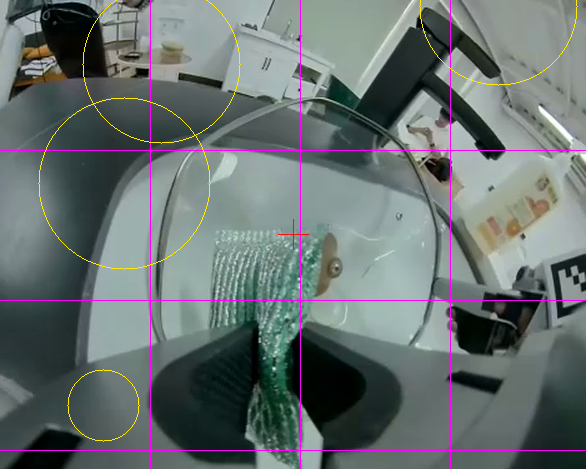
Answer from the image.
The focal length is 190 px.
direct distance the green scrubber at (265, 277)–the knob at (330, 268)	98mm.
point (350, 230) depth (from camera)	259mm.
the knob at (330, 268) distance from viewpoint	178mm.
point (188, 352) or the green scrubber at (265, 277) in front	Point (188, 352).
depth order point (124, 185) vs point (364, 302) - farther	Point (364, 302).
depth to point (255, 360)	91mm.
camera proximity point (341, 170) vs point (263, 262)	Point (263, 262).
